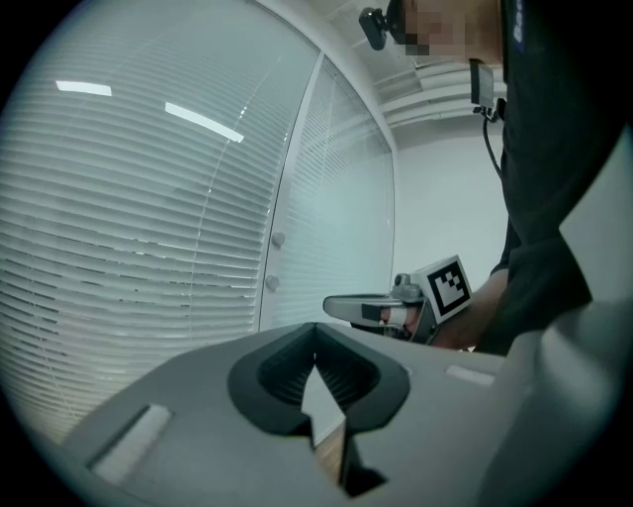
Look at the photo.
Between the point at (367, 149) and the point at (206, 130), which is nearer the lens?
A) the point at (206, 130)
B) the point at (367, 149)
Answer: A)
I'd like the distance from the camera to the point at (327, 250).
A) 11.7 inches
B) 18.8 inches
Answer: B)
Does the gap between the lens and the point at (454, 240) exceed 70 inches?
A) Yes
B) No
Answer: B)
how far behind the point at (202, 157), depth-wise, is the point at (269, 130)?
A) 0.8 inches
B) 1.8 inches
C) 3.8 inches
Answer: C)
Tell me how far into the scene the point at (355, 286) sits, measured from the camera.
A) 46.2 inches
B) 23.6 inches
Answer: B)
